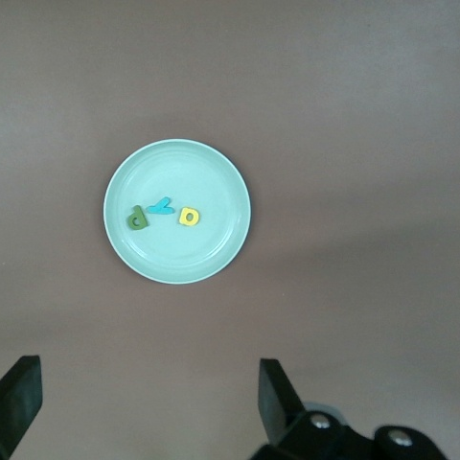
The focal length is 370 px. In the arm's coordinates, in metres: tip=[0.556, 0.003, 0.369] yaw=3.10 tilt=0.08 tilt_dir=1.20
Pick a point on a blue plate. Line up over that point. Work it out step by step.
Blue plate: pixel (176, 206)
Spot straight below the gripper: (174, 223)
Offset right in the picture: about 0.004 m
Offset up in the picture: about 0.024 m
Picture right, in the arm's axes = (cos(yaw), sin(yaw)) = (cos(3.10), sin(3.10)) = (-0.999, 0.042)
Picture up, in the arm's axes = (-sin(yaw), cos(yaw)) = (-0.042, -0.999)
Move = offset right * picture right + offset up * picture up = 0.004 * (-0.999, 0.042) + 0.024 * (-0.042, -0.999) = (-0.005, -0.024) m
Goal = tip + move = (0.556, 0.003) + (-0.005, -0.024) = (0.551, -0.021) m
Distance to move = sqrt((-0.005)^2 + (-0.024)^2) = 0.025 m
Lined up before the move (within 0.02 m)? 0.025 >= 0.02, so no
